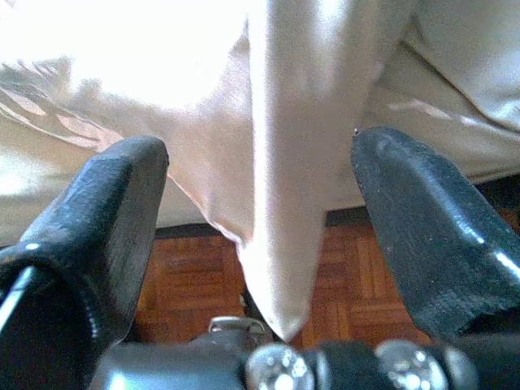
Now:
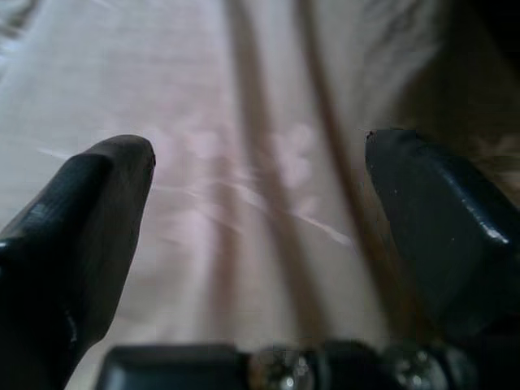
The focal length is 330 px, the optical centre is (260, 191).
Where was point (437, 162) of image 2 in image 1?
on the gripper
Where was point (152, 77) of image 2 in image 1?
out of view
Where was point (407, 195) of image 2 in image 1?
on the gripper
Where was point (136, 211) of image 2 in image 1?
on the gripper
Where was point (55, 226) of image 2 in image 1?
on the gripper
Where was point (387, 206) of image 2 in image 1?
on the gripper
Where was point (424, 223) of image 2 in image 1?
on the gripper
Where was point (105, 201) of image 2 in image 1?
on the gripper
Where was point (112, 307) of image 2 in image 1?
on the gripper
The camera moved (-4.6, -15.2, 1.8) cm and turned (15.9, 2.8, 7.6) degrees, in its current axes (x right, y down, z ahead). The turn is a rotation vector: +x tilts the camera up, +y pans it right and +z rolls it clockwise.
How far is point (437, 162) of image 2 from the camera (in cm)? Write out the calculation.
Match in image 1: it moves with the camera, so can't triangulate
Depth by eye ≈ 6.9 cm
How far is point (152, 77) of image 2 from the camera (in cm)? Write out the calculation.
Match in image 1: out of view, so can't triangulate
Depth by eye ≈ 24.3 cm
